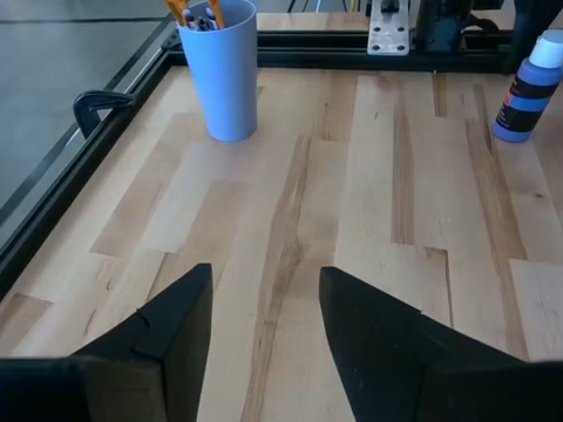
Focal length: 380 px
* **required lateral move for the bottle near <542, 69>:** Right
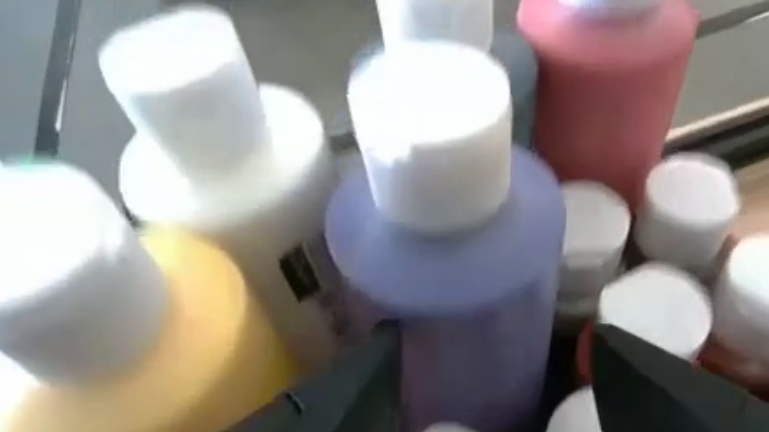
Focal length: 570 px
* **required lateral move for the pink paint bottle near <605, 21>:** Right
